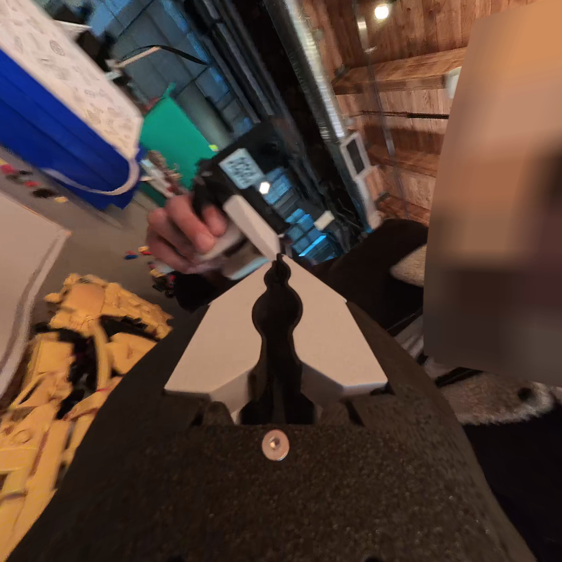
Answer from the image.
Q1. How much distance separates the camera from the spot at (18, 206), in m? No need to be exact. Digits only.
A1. 0.26

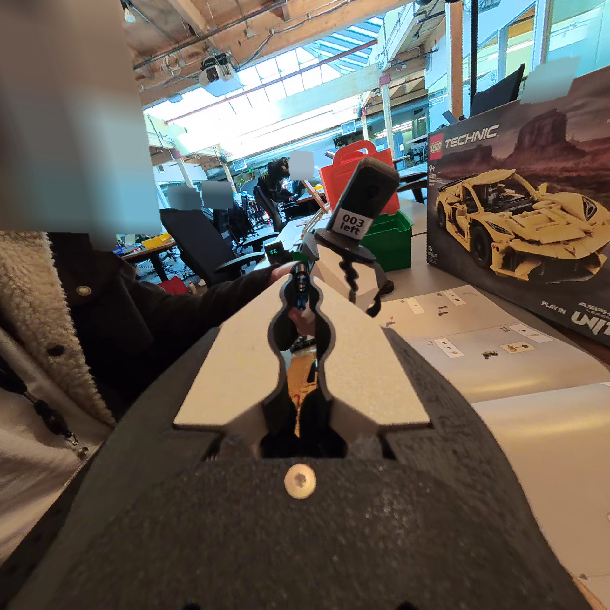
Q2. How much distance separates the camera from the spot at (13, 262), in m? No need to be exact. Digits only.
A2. 0.27

